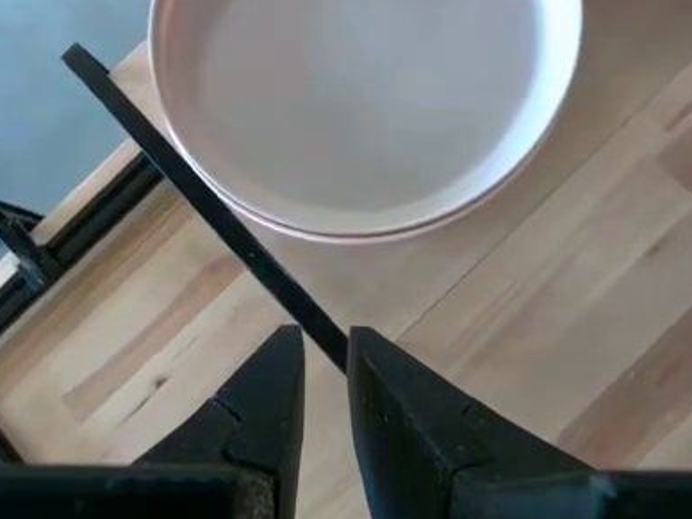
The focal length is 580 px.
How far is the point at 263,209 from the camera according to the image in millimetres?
250

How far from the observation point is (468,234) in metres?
0.265

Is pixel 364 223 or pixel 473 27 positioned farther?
pixel 473 27

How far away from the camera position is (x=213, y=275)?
415 millimetres

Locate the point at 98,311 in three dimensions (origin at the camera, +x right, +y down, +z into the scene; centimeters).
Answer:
(-18.5, 3.9, 41.4)

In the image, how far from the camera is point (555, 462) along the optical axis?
6.4cm

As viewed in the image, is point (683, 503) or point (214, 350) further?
point (214, 350)

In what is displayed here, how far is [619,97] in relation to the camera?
0.888ft

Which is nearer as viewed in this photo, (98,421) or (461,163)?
(461,163)

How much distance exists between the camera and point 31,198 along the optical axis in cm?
131.0

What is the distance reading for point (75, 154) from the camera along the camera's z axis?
4.336ft

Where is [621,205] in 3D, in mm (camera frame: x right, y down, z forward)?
(184, -36, 412)

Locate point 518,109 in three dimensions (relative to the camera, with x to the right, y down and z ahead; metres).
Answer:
(0.075, -0.066, 0.263)

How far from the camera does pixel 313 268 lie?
26.3cm

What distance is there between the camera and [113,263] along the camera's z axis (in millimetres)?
419

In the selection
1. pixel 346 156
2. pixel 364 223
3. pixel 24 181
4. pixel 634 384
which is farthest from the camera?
pixel 24 181

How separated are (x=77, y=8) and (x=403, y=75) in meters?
1.421

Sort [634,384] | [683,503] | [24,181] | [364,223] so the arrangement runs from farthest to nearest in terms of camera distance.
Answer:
[24,181]
[634,384]
[364,223]
[683,503]

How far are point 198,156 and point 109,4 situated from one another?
4.510 ft

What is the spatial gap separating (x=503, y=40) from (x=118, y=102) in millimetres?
179

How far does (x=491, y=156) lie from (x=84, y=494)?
24.7 cm

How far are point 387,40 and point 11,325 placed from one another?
344mm

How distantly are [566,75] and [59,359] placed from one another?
376 millimetres
